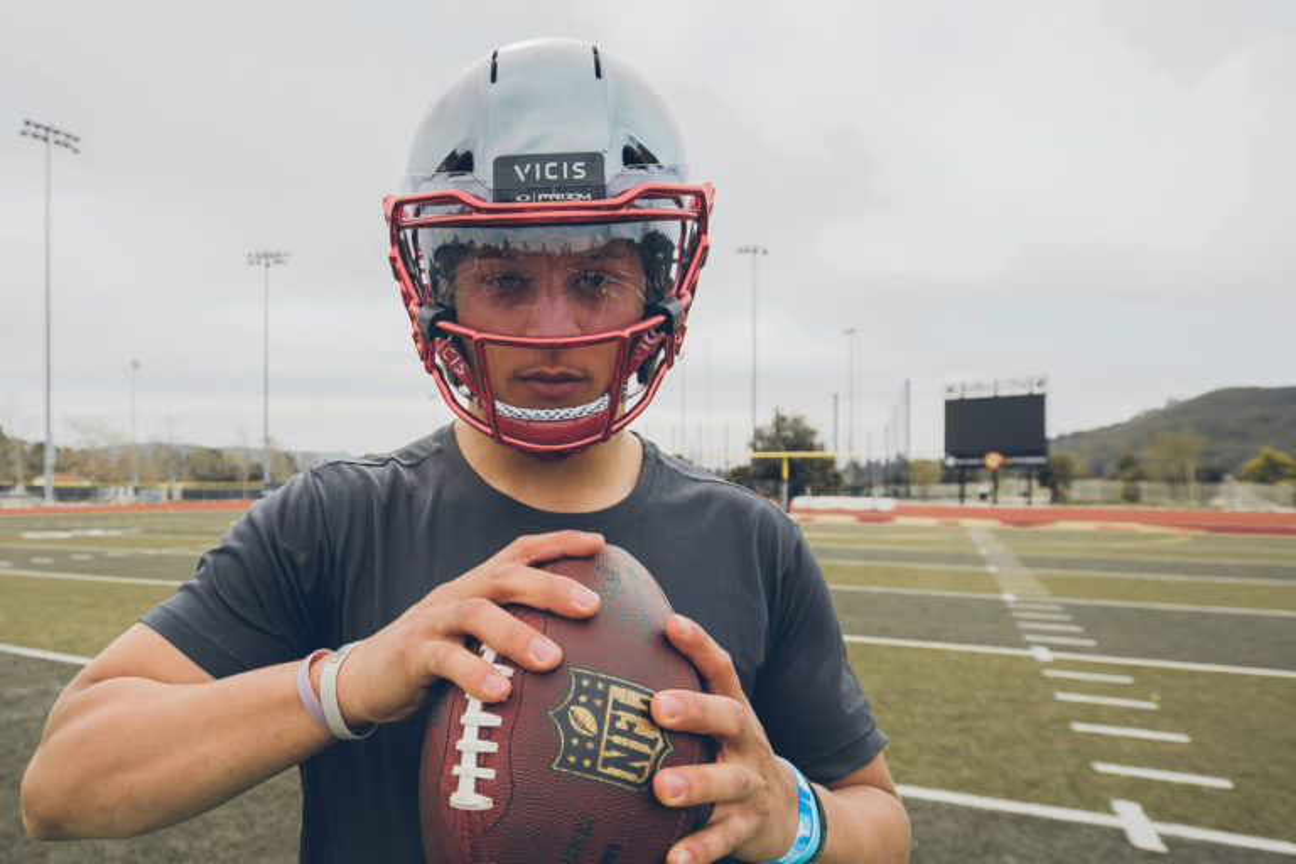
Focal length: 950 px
Next: overall length of the white wristband seen at (333, 697). [inches] Answer: about 2.2 inches
will need to grip the football helmet, how wide is it
[inches] Answer: about 10.1 inches
Quick check: width of the white wristband seen at (333, 697)? [inches] Answer: about 0.4 inches
